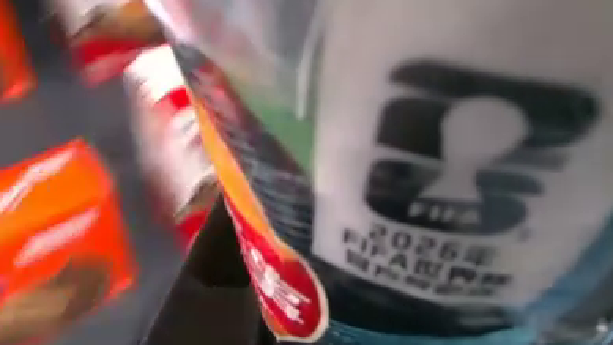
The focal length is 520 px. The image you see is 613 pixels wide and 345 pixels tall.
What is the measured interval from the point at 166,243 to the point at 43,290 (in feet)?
0.330

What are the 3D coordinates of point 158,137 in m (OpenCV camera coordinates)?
(-0.076, -0.019, 0.275)

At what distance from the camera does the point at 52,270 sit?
26.5cm

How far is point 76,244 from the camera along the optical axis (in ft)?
0.867

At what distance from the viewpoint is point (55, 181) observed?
0.251m

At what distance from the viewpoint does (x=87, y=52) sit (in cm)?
41.8

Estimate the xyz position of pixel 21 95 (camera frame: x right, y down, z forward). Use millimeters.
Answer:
(-231, -63, 433)

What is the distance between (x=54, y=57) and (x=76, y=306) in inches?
10.14

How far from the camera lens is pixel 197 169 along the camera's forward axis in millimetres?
283

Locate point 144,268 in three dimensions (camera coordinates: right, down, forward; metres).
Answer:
(-0.105, 0.062, 0.350)

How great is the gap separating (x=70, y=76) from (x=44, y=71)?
21 mm

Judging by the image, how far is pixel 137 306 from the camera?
332 millimetres

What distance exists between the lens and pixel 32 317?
0.916ft

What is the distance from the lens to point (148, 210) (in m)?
0.377

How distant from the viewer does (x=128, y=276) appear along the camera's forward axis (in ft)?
1.033
